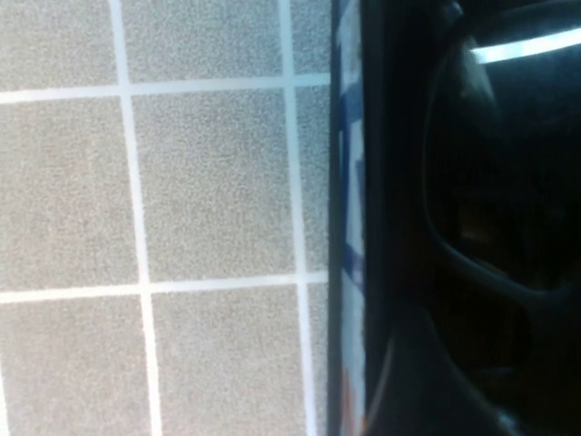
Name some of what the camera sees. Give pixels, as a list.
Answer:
- glasses (495,182)

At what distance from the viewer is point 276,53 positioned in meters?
0.13

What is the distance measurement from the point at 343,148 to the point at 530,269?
0.173 feet

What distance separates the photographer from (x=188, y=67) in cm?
12.9

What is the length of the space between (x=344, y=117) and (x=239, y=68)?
28 millimetres

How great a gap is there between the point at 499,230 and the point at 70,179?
10.3cm

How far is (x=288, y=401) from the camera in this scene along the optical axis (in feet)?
0.45

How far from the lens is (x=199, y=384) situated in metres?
0.14

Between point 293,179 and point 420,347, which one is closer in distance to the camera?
point 420,347

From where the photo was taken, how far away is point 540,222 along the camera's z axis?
0.425 ft

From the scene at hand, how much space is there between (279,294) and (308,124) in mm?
42

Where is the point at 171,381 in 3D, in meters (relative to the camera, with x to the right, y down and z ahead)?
(-0.028, 0.039, 0.137)

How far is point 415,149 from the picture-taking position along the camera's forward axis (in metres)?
0.13

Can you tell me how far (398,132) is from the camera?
127 millimetres

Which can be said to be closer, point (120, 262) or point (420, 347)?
point (420, 347)

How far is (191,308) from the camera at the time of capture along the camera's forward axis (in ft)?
0.45

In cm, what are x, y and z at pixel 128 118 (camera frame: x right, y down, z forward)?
(-3.7, -2.5, 13.0)
